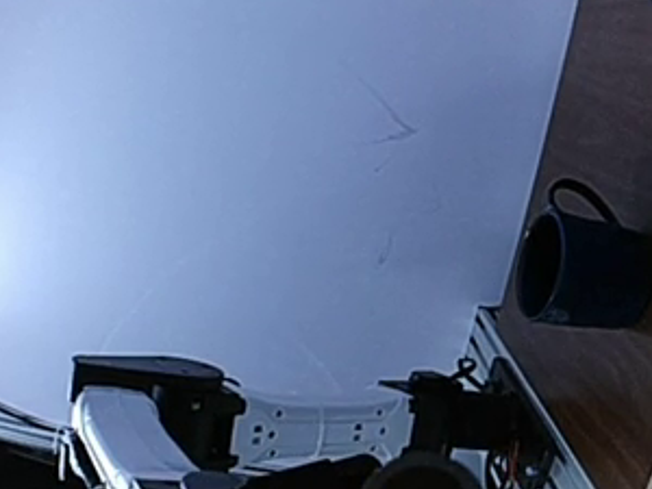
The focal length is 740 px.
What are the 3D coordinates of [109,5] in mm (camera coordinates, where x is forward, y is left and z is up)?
(803, 256, 271)

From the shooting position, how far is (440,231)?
0.896m

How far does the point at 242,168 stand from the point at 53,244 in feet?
0.862

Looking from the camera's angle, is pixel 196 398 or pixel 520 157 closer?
pixel 196 398

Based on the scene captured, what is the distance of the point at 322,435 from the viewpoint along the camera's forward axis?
623 mm

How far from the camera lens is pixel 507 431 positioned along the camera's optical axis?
72.5 cm

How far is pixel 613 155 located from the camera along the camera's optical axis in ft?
2.068

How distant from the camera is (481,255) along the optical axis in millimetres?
905

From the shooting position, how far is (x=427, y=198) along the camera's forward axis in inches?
34.70

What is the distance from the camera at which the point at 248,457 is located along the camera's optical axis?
57.3cm

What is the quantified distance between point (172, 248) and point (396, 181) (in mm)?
285

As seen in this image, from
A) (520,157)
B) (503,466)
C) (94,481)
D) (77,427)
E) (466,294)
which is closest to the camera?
(94,481)

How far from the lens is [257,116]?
0.848 metres

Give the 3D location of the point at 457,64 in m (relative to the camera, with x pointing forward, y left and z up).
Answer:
(0.829, -0.152, 0.209)

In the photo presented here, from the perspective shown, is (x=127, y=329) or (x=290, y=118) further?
(x=127, y=329)

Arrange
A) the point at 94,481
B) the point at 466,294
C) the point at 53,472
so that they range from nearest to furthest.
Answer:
the point at 94,481, the point at 466,294, the point at 53,472

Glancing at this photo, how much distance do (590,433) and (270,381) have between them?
466 millimetres

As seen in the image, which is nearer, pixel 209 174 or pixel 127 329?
pixel 209 174

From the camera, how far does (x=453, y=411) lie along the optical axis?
722 millimetres

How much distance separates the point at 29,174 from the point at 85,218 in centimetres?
9.0

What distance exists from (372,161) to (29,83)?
0.427 m

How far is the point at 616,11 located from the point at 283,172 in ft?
1.376

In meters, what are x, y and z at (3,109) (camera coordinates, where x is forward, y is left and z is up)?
(0.836, 0.398, 0.156)
